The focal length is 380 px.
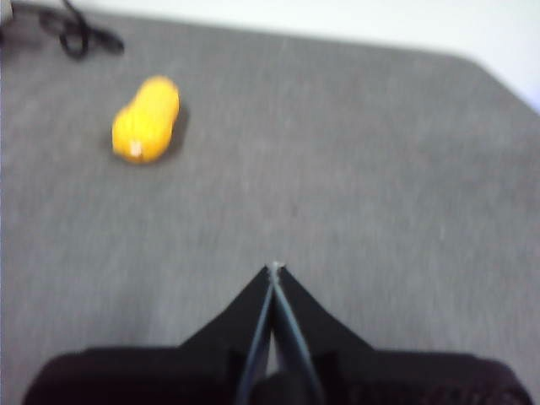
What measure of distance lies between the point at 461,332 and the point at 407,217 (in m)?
0.109

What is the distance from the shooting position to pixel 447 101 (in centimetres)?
54.0

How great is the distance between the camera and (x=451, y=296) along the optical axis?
0.266 metres

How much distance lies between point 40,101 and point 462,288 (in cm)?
42.9

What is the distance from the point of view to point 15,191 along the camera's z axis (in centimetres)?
28.8

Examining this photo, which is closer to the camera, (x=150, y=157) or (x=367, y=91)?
(x=150, y=157)

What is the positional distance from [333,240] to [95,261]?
168 millimetres

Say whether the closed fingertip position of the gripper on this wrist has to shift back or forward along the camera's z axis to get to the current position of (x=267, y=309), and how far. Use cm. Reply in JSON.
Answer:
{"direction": "back", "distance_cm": 2.8}

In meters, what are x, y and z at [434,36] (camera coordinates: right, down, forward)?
(0.300, -0.314, 0.730)

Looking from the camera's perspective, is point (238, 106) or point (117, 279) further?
point (238, 106)

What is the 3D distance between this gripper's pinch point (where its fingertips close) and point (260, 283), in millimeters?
21

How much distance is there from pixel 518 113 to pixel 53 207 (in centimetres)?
58.2

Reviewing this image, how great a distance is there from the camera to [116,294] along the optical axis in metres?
0.232

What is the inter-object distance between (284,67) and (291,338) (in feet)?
1.735

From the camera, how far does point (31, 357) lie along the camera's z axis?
7.71 inches

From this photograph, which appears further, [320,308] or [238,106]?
[238,106]

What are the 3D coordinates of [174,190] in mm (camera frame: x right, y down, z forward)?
(-85, -9, 315)

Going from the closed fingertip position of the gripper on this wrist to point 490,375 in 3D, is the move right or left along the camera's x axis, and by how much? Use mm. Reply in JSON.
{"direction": "right", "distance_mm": 31}

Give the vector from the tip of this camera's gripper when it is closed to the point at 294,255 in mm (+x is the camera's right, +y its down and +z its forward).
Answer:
(13, 14, 142)

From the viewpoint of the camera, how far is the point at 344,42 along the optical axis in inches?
27.69

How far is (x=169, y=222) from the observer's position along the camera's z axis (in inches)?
11.22

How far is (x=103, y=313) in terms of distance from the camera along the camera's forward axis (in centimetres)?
22.1

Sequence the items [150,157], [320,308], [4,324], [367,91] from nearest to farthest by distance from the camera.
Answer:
[320,308] → [4,324] → [150,157] → [367,91]

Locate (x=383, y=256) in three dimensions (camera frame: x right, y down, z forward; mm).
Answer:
(81, 42, 288)

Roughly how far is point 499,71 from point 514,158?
44.0cm

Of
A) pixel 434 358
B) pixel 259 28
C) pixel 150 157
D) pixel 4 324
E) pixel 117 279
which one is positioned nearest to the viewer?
pixel 434 358

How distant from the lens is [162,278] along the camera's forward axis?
245mm
